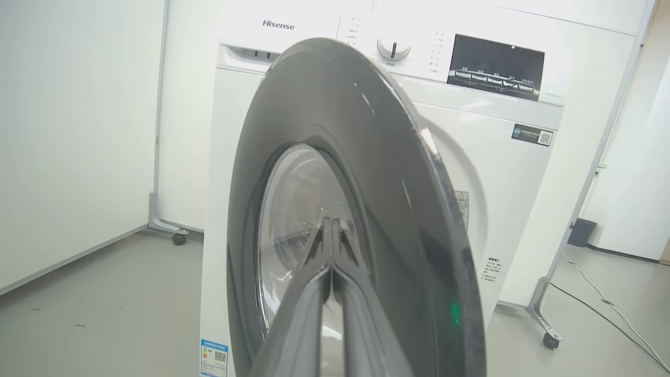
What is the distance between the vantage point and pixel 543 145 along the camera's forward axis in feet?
1.352

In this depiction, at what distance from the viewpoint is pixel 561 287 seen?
1.606m

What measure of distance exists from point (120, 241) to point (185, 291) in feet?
1.750

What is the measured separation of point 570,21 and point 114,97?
62.41 inches

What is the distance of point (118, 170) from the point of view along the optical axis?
38.05 inches

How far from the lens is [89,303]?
0.779 meters

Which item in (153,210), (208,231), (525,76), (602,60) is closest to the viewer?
(525,76)

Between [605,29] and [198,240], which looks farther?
[198,240]

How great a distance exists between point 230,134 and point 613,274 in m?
3.049

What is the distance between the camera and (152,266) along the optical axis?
1035 millimetres

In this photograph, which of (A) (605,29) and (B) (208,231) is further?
(A) (605,29)

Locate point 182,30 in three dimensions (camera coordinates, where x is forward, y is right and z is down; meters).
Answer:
(0.985, -0.610, -0.686)

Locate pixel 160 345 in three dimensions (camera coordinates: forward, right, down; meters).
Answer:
(0.695, -0.488, 0.399)

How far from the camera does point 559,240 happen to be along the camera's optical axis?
3.415 feet

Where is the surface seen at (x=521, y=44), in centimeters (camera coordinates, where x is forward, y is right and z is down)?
(38.1, 28.7, -24.4)

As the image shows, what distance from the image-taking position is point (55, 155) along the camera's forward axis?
2.396ft

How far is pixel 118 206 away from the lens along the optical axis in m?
1.015

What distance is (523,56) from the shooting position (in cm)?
38.4

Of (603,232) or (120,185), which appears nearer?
(120,185)

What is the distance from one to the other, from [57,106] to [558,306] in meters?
2.294

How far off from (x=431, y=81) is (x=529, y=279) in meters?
1.123

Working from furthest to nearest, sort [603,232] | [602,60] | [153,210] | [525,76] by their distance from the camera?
[603,232]
[153,210]
[602,60]
[525,76]

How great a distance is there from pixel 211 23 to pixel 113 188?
0.745m
